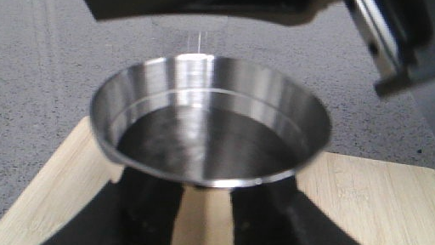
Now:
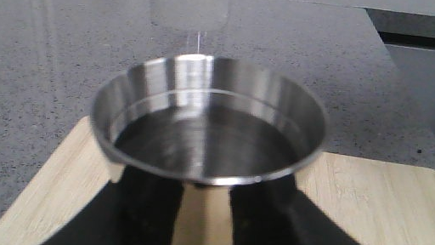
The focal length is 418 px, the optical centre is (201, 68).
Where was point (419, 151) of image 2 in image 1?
[419, 151]
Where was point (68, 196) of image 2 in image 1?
[69, 196]
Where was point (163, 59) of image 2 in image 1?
[163, 59]
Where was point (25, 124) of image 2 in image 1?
[26, 124]
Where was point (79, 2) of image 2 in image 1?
[80, 3]
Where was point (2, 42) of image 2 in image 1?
[4, 42]
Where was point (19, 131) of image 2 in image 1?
[20, 130]
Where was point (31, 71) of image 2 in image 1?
[32, 70]
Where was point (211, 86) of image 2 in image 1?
[212, 85]
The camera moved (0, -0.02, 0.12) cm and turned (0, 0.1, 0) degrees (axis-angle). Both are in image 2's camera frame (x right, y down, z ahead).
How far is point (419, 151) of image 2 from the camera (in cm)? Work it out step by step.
In image 1: (419, 151)
Lens distortion: small
Corrected for the turn = (419, 151) rotated by (0, -0.1, 0) degrees = (418, 151)
Parallax in x = 418 − 419 = -1 px, too small to triangulate
Estimated depth ≈ 36.4 cm
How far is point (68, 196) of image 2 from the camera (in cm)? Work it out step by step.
In image 1: (69, 196)
Lens distortion: small
Corrected for the turn = (69, 196) rotated by (0, -0.1, 0) degrees = (68, 196)
Parallax in x = 68 − 68 = 0 px, too small to triangulate
Estimated depth ≈ 26.2 cm
